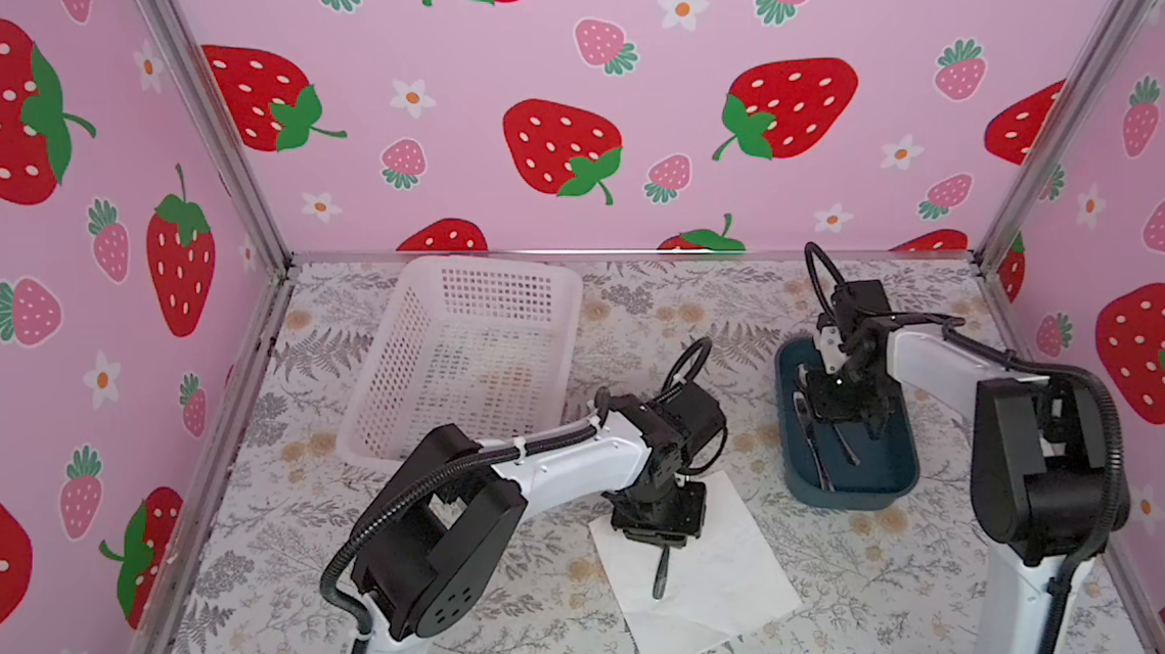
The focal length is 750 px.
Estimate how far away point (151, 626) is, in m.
0.911
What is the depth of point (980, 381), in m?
0.592
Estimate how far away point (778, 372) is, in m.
1.025
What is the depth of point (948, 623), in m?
0.865
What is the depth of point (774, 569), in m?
0.905
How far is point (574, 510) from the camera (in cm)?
95.7
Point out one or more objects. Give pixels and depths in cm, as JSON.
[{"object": "aluminium corner frame post", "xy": [270, 203], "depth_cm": 119.4}, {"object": "right aluminium corner post", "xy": [1091, 112], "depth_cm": 103.6}]
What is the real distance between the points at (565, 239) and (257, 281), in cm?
52.2
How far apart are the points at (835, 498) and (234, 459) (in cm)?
80.2
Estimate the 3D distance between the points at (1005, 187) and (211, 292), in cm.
122.2
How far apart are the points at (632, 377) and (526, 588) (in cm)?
34.3
